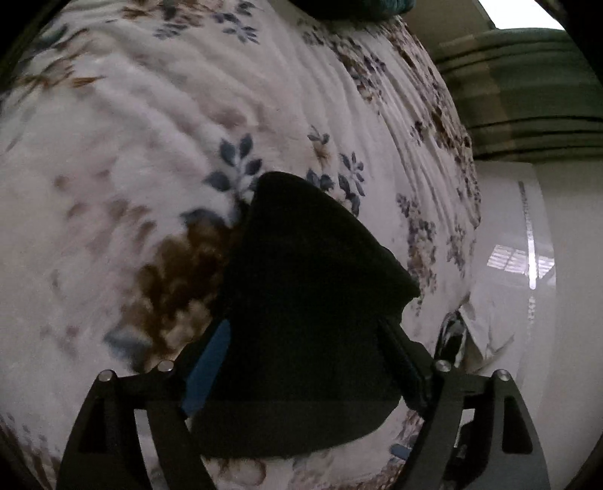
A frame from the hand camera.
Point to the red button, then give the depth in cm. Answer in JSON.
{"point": null, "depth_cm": null}
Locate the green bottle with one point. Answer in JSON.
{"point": null}
